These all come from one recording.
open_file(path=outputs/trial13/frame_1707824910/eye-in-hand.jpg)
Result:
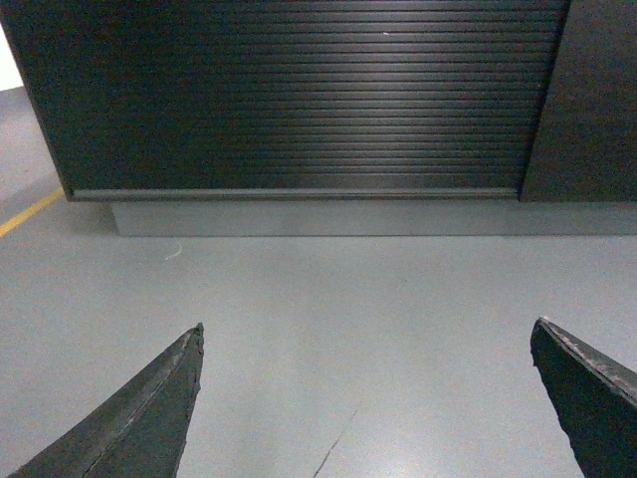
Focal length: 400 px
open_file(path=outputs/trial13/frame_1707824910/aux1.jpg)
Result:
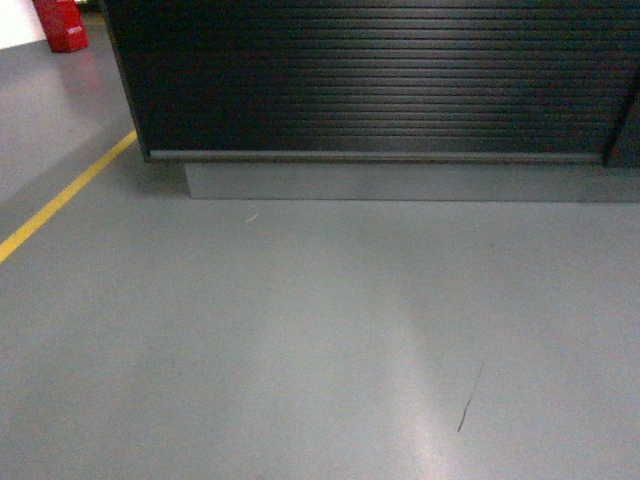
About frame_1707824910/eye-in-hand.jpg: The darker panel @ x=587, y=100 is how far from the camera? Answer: Seen from the camera, the darker panel @ x=587, y=100 lies at a depth of 97.7cm.
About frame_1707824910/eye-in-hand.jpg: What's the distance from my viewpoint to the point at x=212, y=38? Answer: The distance between the lens and the point at x=212, y=38 is 95.5cm.
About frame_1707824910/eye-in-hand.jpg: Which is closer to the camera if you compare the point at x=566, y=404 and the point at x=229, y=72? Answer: Between the point at x=566, y=404 and the point at x=229, y=72, the lens is nearest to the point at x=566, y=404.
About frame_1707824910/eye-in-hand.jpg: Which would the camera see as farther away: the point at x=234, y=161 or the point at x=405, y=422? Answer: Ranking the point at x=234, y=161 and the point at x=405, y=422 by depth, the farther comes out as the point at x=234, y=161.
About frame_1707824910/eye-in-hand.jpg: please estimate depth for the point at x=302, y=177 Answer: The depth of the point at x=302, y=177 is 113.5cm.
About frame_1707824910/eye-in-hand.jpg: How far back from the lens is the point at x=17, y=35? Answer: The point at x=17, y=35 sits 97.1cm from the camera.
